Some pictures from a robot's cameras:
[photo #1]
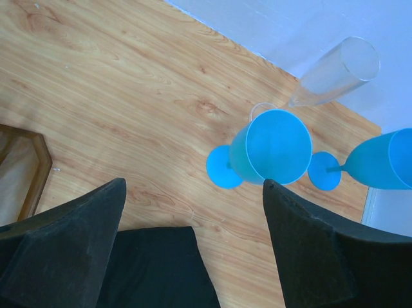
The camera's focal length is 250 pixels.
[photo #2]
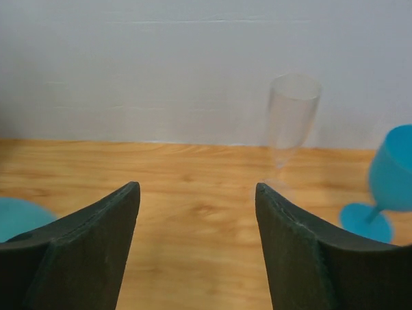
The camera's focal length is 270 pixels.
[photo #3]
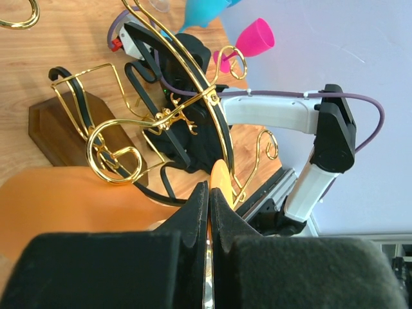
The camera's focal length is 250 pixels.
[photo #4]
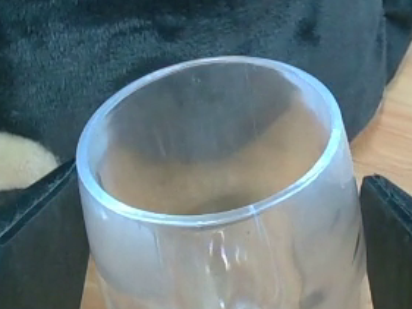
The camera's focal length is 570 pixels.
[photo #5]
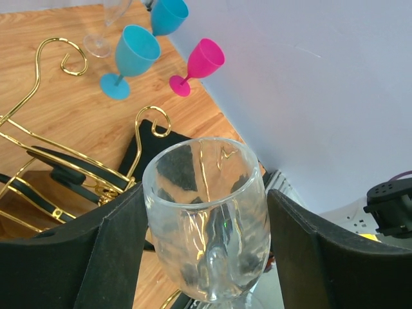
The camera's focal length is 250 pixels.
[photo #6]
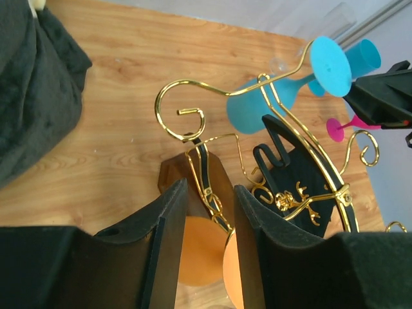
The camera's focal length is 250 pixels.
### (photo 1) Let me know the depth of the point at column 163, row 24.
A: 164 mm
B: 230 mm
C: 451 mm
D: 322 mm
C

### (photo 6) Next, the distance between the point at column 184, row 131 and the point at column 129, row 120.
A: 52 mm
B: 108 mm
B

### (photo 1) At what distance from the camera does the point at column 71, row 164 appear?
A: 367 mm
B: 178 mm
A

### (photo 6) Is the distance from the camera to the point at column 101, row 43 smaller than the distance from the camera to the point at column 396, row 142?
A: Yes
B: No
A

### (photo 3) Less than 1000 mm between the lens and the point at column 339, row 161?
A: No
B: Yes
B

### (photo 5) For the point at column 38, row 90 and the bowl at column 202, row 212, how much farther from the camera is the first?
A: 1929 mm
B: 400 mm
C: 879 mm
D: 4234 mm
B

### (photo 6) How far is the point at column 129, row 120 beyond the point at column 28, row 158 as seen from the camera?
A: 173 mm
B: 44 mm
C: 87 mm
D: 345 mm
A

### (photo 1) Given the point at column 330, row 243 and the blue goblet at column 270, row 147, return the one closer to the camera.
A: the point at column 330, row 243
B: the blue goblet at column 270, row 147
A

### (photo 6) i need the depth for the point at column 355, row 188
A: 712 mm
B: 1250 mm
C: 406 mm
A

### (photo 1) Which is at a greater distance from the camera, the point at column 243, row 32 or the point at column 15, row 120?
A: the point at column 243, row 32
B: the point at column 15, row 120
A

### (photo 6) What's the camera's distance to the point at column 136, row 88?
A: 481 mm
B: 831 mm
A

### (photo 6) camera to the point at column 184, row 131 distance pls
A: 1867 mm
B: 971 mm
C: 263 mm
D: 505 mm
D

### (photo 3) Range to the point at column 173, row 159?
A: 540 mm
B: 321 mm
A

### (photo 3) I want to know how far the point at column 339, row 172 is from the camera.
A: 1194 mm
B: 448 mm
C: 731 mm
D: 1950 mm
B

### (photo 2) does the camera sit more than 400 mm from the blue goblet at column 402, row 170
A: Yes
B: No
B

